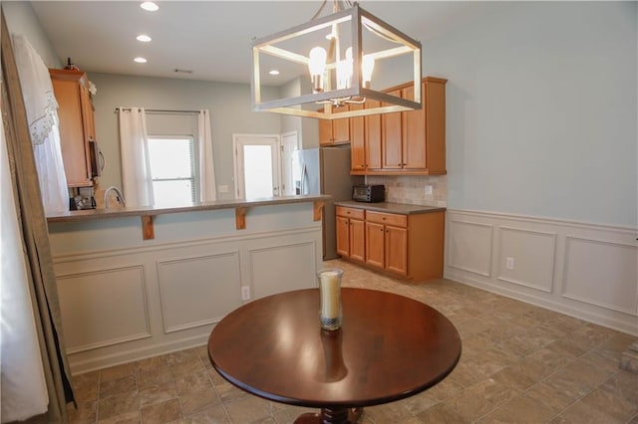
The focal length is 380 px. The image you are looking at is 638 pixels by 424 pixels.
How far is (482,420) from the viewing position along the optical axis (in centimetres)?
198

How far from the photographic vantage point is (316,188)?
5.34 meters

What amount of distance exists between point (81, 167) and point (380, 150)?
3.30 metres

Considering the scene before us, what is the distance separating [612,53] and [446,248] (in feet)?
7.79

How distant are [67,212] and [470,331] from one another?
10.1 ft

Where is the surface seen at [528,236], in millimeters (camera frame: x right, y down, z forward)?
(1996, 232, 3582)

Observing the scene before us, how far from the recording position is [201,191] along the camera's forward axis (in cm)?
619

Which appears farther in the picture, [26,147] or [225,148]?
[225,148]

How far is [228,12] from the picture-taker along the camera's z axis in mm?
3551

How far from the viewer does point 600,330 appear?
118 inches

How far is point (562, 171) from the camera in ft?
10.8

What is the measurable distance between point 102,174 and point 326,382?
5.49 m

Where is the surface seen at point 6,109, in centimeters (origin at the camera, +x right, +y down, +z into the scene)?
(-149, -49, 180)

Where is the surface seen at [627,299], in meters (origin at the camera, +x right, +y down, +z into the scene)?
(2.40, 0.68, 2.93)

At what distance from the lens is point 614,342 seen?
2.79 meters

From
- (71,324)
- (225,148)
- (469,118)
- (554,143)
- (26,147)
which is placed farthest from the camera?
(225,148)

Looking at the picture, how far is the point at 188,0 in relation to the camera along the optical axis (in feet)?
10.7

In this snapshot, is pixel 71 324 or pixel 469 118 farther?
pixel 469 118

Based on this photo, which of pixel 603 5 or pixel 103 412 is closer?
pixel 103 412

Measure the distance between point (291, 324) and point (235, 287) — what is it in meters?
1.46

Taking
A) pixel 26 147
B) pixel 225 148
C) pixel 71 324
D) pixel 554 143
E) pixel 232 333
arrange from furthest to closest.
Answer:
pixel 225 148, pixel 554 143, pixel 71 324, pixel 26 147, pixel 232 333

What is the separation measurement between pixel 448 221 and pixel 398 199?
87 cm

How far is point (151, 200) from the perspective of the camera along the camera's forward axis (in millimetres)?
5883
